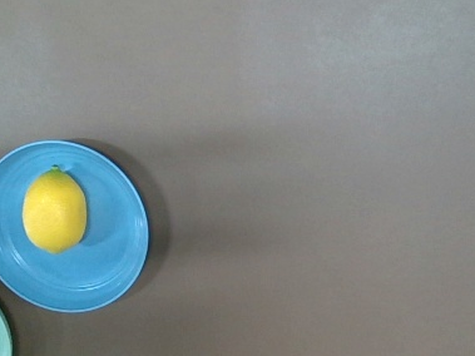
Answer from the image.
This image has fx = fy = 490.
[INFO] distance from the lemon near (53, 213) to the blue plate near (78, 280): 107 mm
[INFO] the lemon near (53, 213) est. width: 75 mm
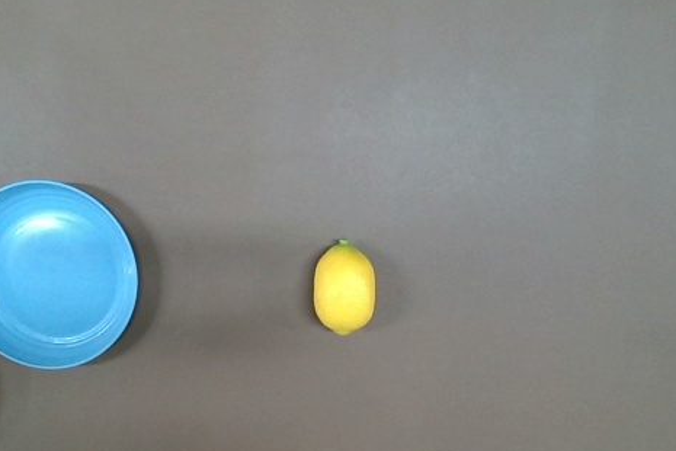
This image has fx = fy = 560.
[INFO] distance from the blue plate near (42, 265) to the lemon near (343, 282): 320 mm
